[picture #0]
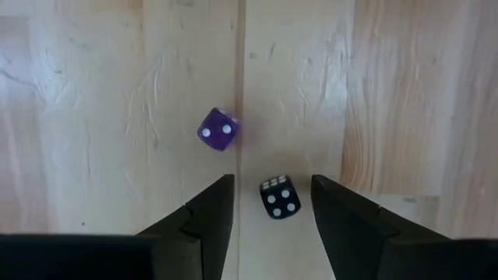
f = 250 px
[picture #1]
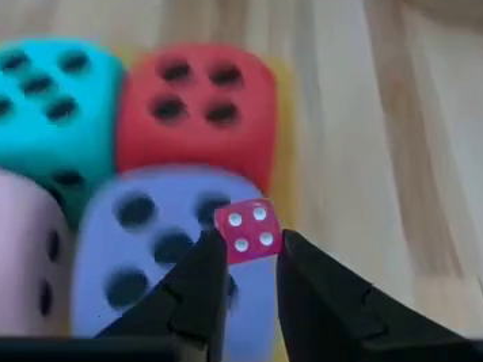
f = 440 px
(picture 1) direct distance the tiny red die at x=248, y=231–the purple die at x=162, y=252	7.8 centimetres
